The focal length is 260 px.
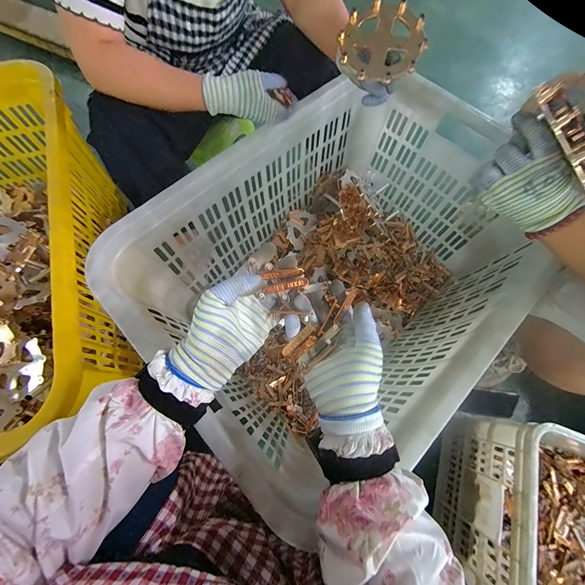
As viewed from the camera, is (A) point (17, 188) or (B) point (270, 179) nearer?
(B) point (270, 179)

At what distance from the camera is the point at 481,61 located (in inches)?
45.01

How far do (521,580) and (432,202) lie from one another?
31.16 inches

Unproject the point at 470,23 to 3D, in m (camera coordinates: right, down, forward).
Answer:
(0.820, -1.244, 1.200)

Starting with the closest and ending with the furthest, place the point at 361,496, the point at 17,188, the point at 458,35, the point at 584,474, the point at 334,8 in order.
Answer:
the point at 361,496 → the point at 334,8 → the point at 584,474 → the point at 17,188 → the point at 458,35

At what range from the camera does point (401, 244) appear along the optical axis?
2.791 ft

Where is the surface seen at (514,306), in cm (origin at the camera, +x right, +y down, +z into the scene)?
(36.0, 2.3, 42.2)

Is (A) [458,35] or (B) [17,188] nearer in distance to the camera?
(B) [17,188]

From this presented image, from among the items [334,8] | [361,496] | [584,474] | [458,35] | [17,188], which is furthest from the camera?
[458,35]

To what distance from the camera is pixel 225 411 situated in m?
0.402

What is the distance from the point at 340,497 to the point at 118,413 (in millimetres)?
229

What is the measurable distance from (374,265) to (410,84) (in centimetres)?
45.9

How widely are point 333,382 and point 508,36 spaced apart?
1.802 meters

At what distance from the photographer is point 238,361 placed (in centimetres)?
30.0

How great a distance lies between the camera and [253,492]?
0.322m

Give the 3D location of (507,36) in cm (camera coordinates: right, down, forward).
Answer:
(97.3, -116.3, 117.9)

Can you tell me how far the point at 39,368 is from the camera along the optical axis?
50.7 centimetres

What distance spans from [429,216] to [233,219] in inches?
22.95

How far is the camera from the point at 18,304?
544 millimetres

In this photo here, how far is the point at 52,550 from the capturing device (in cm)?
21.5

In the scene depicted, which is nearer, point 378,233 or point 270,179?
point 270,179

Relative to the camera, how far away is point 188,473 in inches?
15.92

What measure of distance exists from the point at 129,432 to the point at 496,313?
1.759 feet
